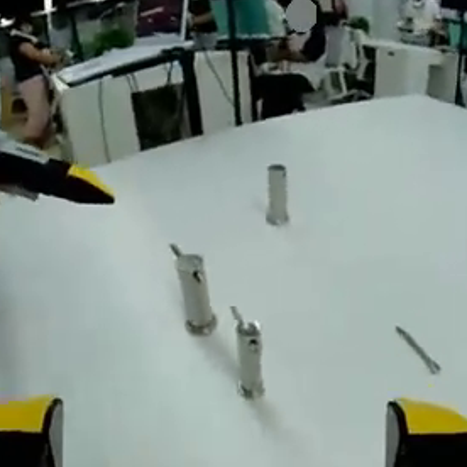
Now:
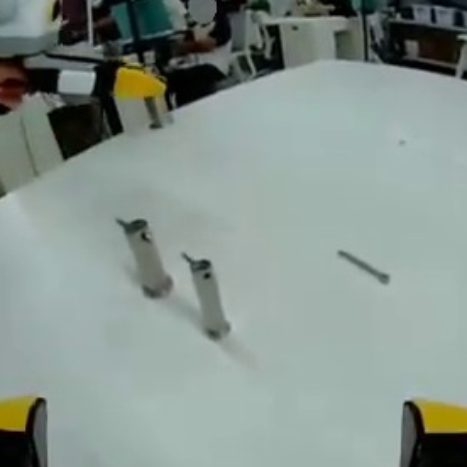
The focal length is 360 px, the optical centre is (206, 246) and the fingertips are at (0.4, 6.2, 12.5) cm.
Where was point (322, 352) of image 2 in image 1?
[351, 441]
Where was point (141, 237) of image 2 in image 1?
[192, 275]
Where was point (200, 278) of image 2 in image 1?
[245, 342]
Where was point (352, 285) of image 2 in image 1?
[399, 370]
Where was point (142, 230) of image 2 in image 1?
[196, 269]
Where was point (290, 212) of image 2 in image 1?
[354, 271]
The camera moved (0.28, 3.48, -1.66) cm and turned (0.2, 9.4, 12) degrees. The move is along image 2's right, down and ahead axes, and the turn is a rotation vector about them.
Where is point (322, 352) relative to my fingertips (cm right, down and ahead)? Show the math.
In image 1: (351, 441)
Lens distortion: too large to triangulate
Depth ≈ 22.2 cm
Right of the camera ≈ 7.6 cm
Down from the camera ≈ 7.0 cm
From the fingertips = (right, down, depth) - fingertips = (7.6, 7.0, 22.2) - (0.4, 6.2, 12.5) = (7.2, 0.8, 9.7) cm
Between the fingers? no
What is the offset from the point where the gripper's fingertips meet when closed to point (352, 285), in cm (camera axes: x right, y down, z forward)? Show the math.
In image 1: (399, 370)
Lens distortion: too large to triangulate
Depth ≈ 26.3 cm
Right of the camera ≈ 11.3 cm
Down from the camera ≈ 3.0 cm
From the fingertips = (right, down, depth) - fingertips = (11.3, 3.0, 26.3) - (0.4, 6.2, 12.5) = (10.9, -3.2, 13.8) cm
Between the fingers? no
